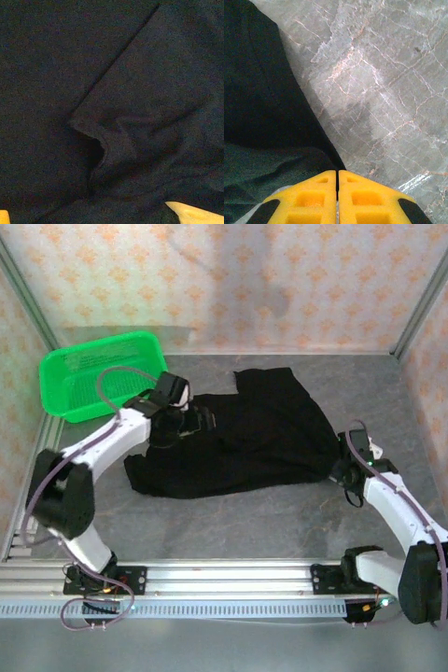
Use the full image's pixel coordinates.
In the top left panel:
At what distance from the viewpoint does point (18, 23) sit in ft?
0.612

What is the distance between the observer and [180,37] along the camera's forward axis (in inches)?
11.50

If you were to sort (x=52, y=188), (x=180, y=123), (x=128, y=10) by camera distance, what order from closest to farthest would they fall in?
(x=52, y=188) < (x=128, y=10) < (x=180, y=123)

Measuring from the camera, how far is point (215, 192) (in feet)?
0.974

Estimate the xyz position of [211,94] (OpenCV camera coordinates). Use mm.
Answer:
(124, -21, 325)

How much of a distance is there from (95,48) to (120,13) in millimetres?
46

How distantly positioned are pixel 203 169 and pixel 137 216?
3.68 inches

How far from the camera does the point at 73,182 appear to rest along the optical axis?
21.2 cm

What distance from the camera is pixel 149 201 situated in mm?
261

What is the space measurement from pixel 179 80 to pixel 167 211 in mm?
222

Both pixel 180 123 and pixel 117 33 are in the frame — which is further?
pixel 180 123

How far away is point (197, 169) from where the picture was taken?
283mm

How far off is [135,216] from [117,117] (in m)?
0.105

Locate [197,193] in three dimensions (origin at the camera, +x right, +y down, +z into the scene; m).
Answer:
(0.098, 0.094, 0.290)

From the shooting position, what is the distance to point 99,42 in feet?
0.752

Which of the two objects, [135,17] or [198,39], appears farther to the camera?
[198,39]

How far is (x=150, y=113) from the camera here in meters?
0.265

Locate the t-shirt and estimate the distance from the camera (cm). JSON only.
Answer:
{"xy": [41, 99], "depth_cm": 19.7}
